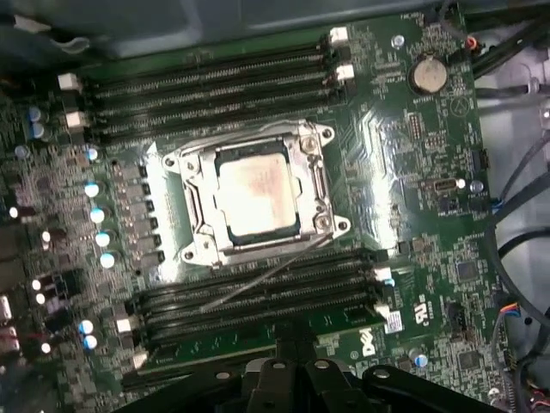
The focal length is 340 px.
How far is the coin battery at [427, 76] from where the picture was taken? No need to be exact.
Roughly 201 mm.
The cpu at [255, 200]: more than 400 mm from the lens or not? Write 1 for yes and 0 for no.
0
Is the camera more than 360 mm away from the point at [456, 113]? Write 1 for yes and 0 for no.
0
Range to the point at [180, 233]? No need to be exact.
Roughly 205 mm.
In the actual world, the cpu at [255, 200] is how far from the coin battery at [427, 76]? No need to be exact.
Roughly 126 mm.
